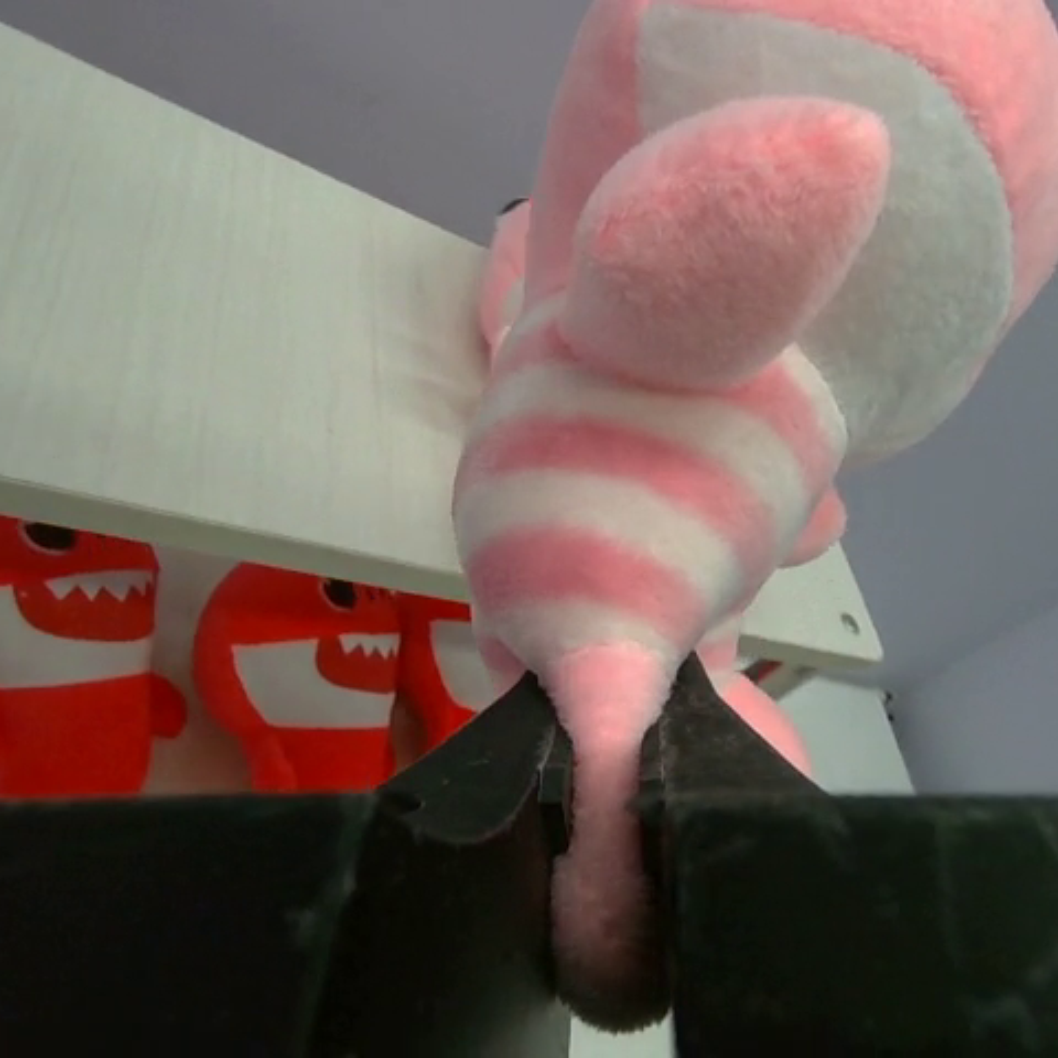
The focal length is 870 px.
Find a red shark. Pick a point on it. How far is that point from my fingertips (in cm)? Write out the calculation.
Where the fingertips would meet: pixel (624, 635), depth: about 14.9 cm
Red shark: pixel (292, 649), depth: about 44.7 cm
Forward = object depth - fingertip depth = 44.7 - 14.9 = 29.8 cm
Right of the fingertips: about -18.5 cm
Down from the fingertips: about 4.0 cm
Total distance = sqrt(forward^2 + right^2 + down^2) = sqrt(29.8^2 + (-18.5)^2 + 4.0^2) = 35.3 cm
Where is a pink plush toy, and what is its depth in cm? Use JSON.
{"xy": [796, 214], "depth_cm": 11.1}
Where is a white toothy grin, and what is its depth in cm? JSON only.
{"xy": [115, 583], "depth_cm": 41.7}
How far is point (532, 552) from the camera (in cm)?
12.1
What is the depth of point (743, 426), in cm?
12.7
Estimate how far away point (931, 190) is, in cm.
12.1
